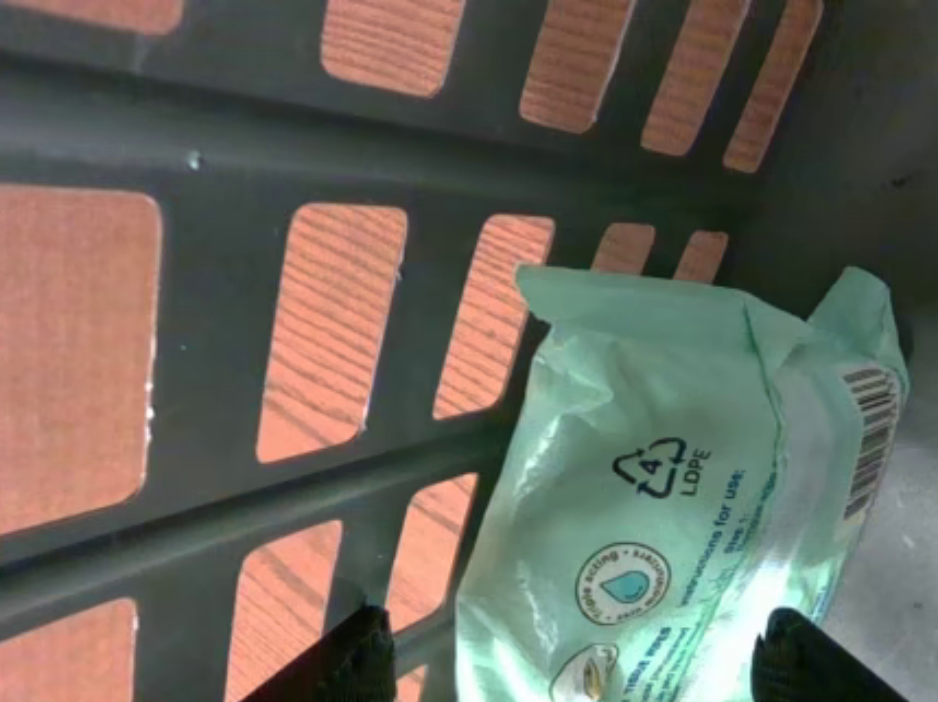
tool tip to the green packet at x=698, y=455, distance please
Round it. Approximately 3 cm.
